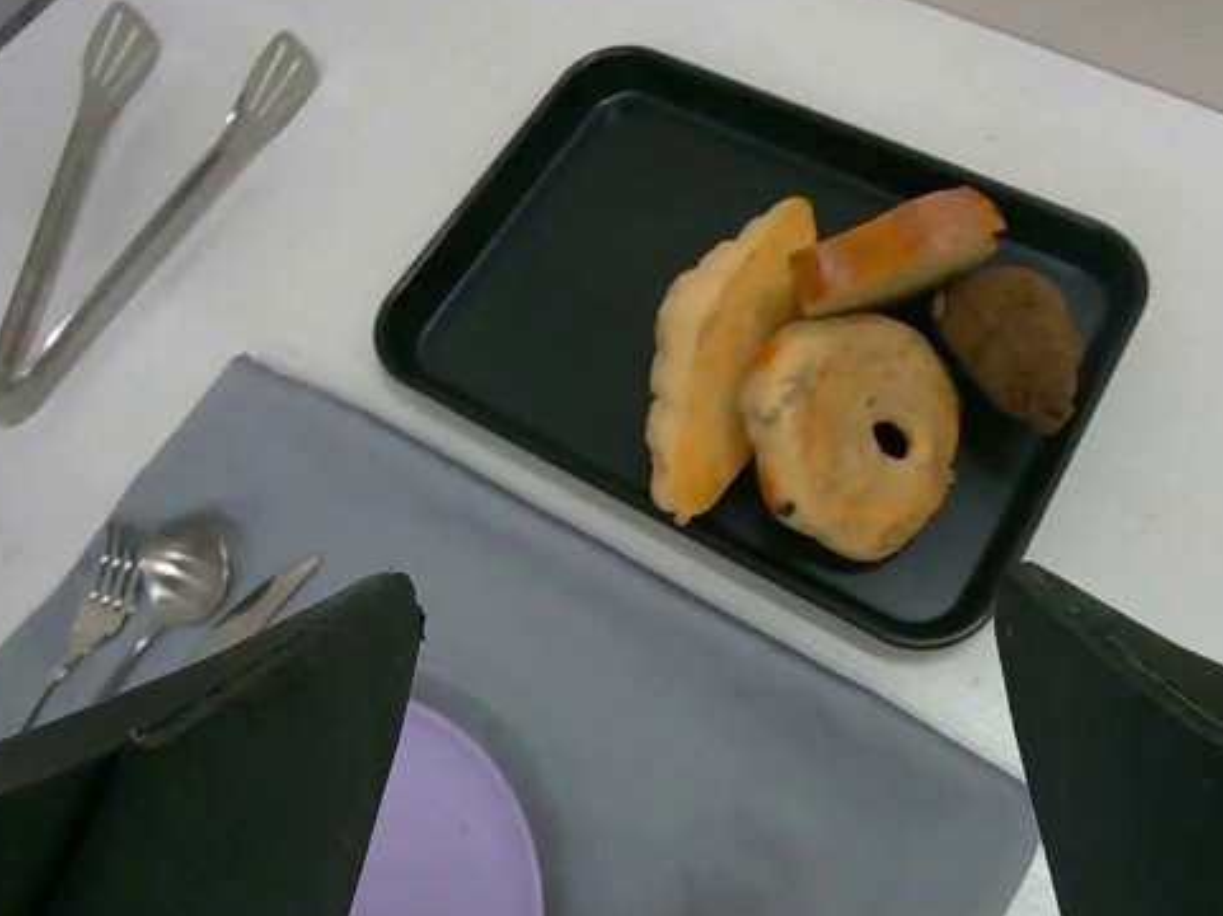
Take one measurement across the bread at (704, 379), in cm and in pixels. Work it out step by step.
True size ~ 14.2 cm
Edges: (662, 509), (759, 217)
Size in pixels = sqrt((759 - 662)**2 + (509 - 217)**2) = 308 px
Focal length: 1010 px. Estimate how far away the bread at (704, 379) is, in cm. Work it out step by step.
Distance = focal length * true size / size in pixels = 1010 * 14.2 / 308 = 46.6 cm
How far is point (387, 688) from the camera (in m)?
0.138
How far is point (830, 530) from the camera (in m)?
0.431
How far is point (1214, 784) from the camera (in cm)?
7.7
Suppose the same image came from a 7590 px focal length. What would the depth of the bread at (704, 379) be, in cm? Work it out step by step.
Distance = focal length * true size / size in pixels = 7590 * 14.2 / 308 = 349.9 cm
